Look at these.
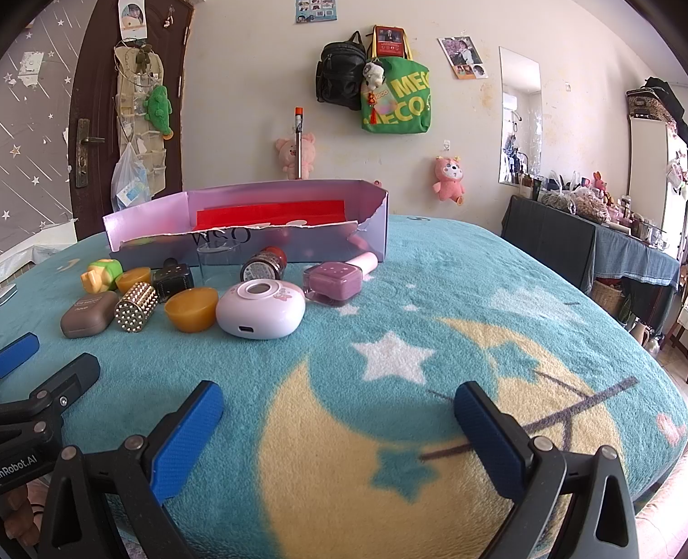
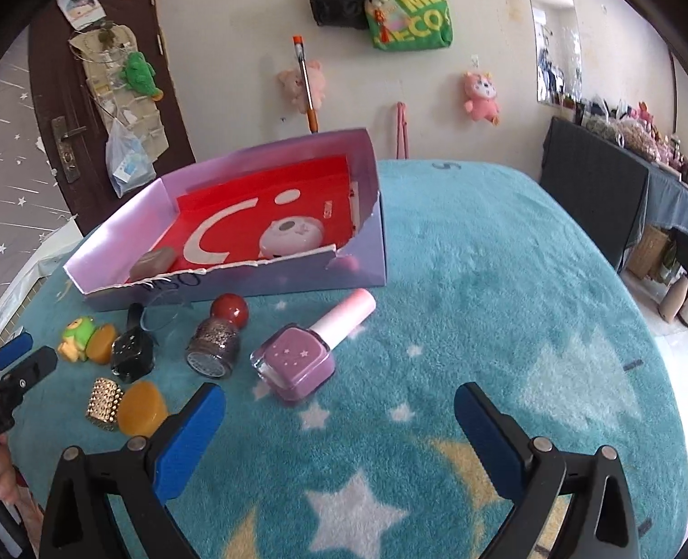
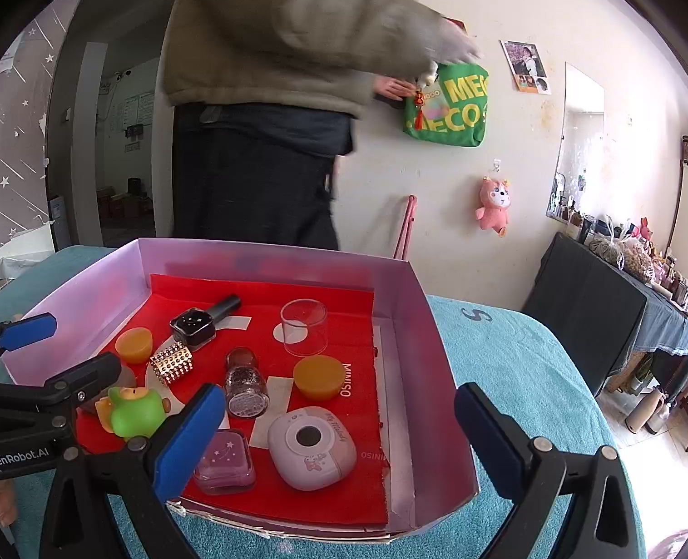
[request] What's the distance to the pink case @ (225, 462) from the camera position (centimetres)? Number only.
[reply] 11.1
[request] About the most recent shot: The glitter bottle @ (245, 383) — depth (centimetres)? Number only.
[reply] 15.8
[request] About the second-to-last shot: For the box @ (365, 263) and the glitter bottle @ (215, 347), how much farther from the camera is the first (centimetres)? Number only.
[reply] 3.5
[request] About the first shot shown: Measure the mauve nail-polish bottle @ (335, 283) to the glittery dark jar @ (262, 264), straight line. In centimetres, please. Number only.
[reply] 5.3
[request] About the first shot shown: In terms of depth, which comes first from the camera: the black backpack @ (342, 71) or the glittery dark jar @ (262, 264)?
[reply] glittery dark jar
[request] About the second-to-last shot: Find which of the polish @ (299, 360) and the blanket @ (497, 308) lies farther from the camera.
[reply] blanket
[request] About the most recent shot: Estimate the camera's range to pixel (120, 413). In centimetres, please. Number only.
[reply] 10.4
